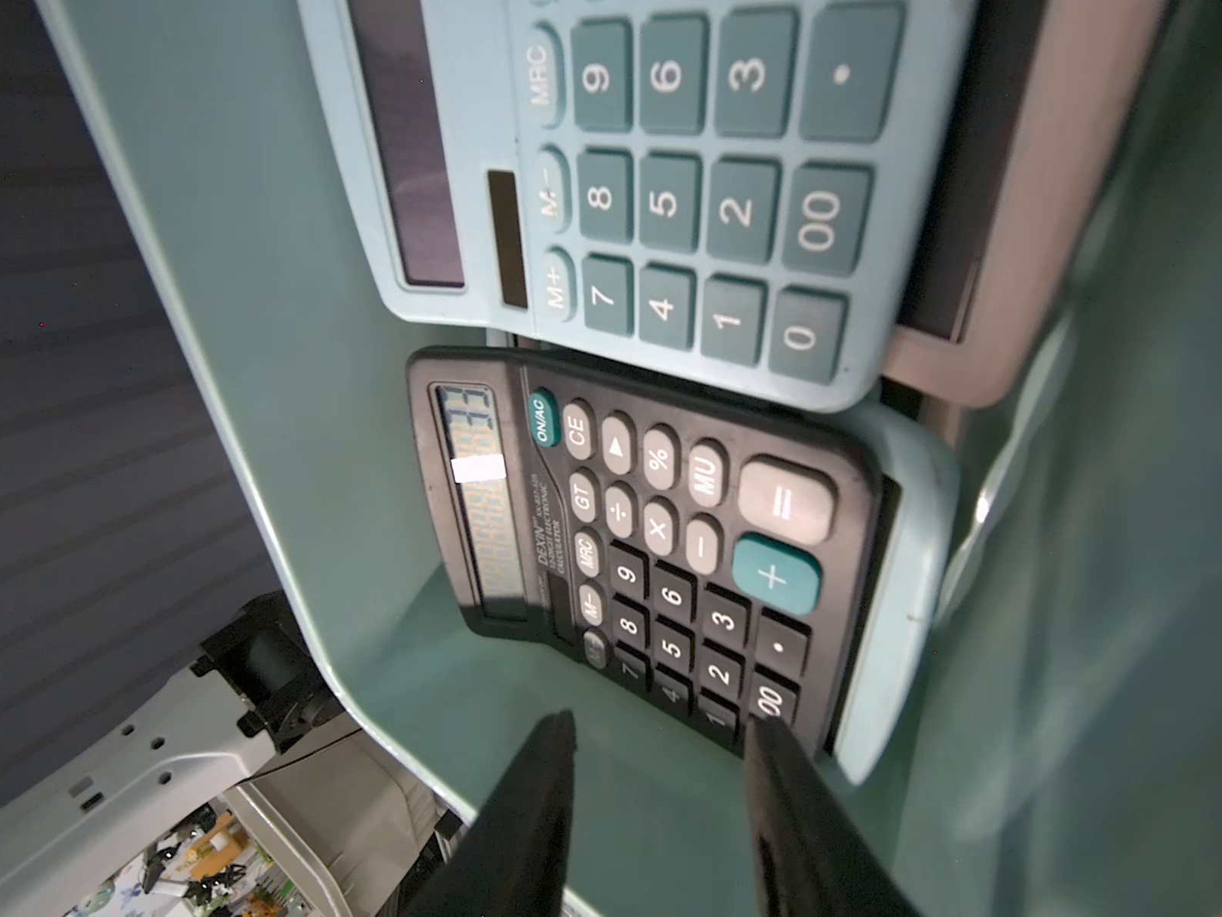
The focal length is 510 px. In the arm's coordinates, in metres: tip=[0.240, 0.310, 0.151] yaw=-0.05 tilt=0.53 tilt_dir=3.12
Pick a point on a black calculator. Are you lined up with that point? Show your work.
Black calculator: pixel (651, 556)
Going straight down, the gripper lands at: (769, 572)
Error right in the picture ≈ -0.038 m
Error up in the picture ≈ -0.013 m (measured parallel to the ground, though from here the point appears above the landing spot)
Picture right, in the arm's axes = (cos(yaw), sin(yaw)) = (cos(-0.05), sin(-0.05)) = (0.999, -0.050)
Picture up, in the arm's axes = (-sin(yaw), cos(yaw)) = (0.050, 0.999)
Move = error right × picture right + error up × picture up = -0.038 × (0.999, -0.050) + (-0.013) × (0.050, 0.999) = (-0.039, -0.011) m
New position = tip + move = (0.240, 0.310) + (-0.039, -0.011) = (0.201, 0.299) m
Distance to move = √((-0.039)² + (-0.011)²) = 0.041 m
Lined up (within 0.02 m)? 0.041 ≥ 0.02, so no
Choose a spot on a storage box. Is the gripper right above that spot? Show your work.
Storage box: pixel (273, 396)
Going straight down, the gripper lands at: (769, 572)
Error right in the picture ≈ -0.141 m
Error up in the picture ≈ 0.032 m
Picture right, in the arm's axes = (cos(yaw), sin(yaw)) = (cos(-0.05), sin(-0.05)) = (0.999, -0.050)
Picture up, in the arm's axes = (-sin(yaw), cos(yaw)) = (0.050, 0.999)
Move = error right × picture right + error up × picture up = -0.141 × (0.999, -0.050) + 0.032 × (0.050, 0.999) = (-0.139, 0.039) m
New position = tip + move = (0.240, 0.310) + (-0.139, 0.039) = (0.101, 0.349) m
Distance to move = √((-0.139)² + 0.039²) = 0.144 m
Lined up (within 0.02 m)? 0.144 ≥ 0.02, so no
